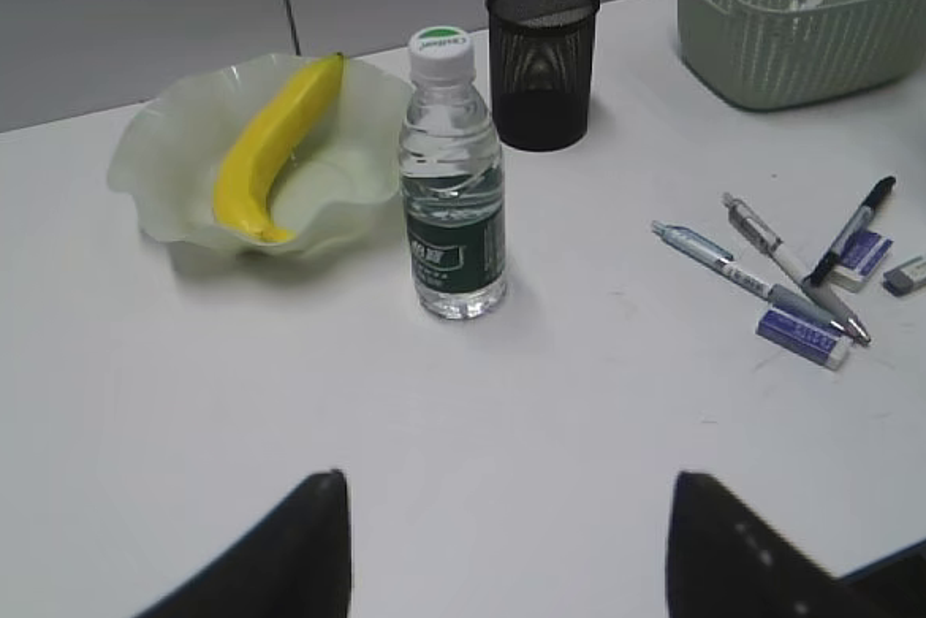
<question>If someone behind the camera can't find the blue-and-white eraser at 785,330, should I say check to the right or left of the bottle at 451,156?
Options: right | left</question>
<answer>right</answer>
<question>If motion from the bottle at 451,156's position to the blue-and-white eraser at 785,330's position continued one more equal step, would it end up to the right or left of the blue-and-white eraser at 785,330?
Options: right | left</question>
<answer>right</answer>
